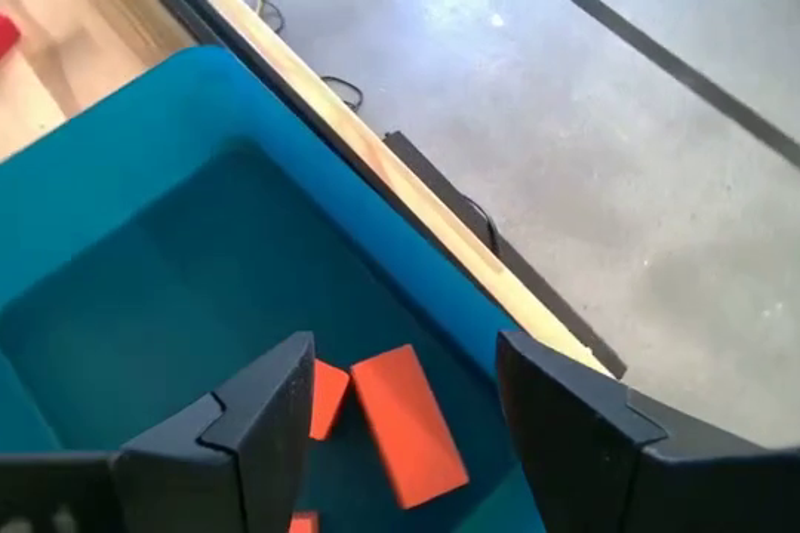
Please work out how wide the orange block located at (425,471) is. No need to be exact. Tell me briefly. Somewhere near 3 centimetres.
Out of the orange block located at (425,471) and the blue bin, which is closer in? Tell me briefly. Closer: the orange block
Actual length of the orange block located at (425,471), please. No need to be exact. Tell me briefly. Roughly 6 centimetres at its longest.
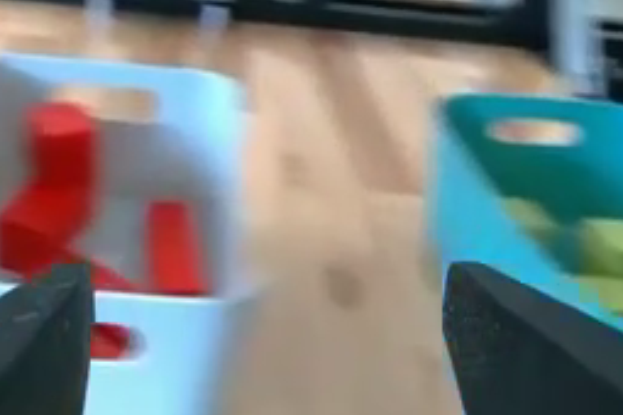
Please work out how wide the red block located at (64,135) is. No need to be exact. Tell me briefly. Somewhere near 3 centimetres.
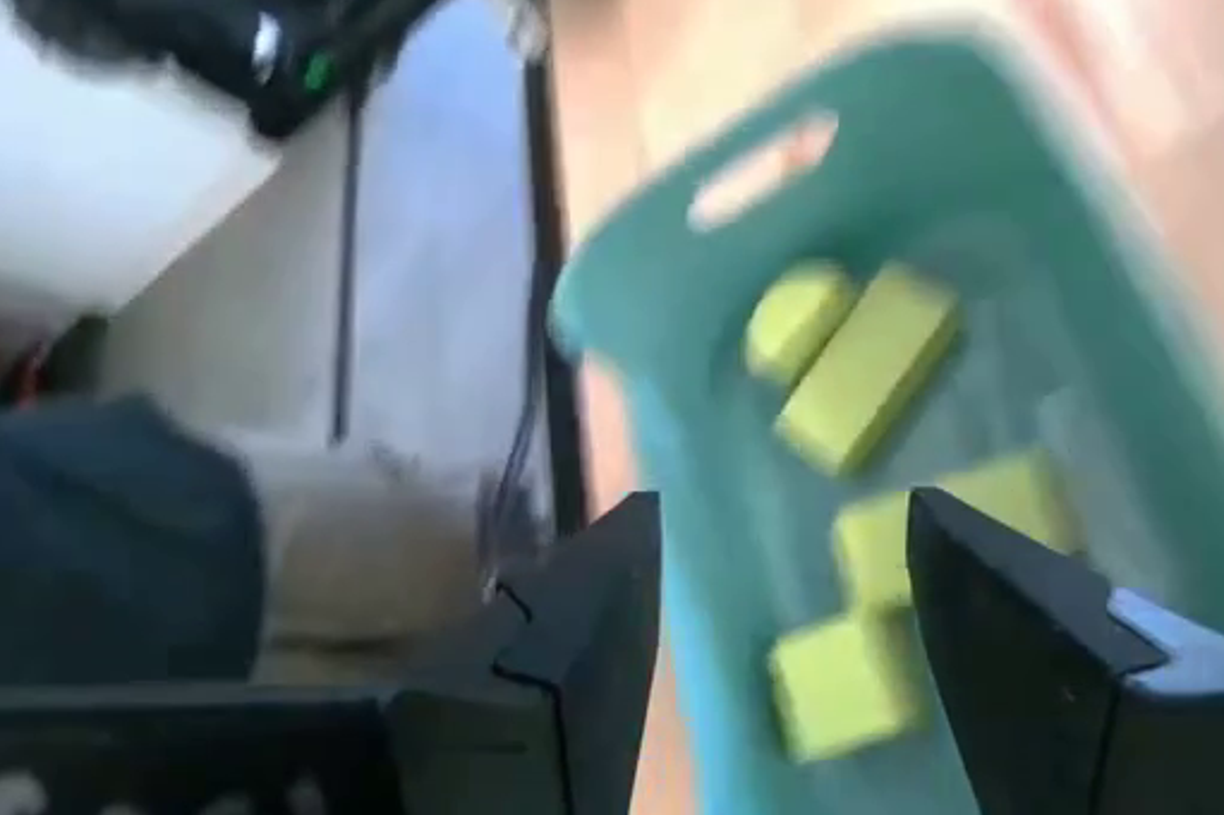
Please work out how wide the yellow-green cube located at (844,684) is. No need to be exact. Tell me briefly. Somewhere near 4 centimetres.
